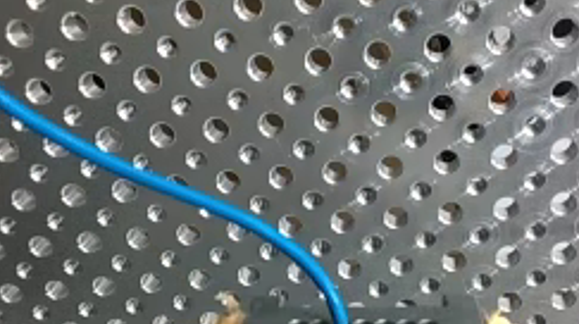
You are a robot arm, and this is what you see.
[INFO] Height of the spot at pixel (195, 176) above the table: 0cm
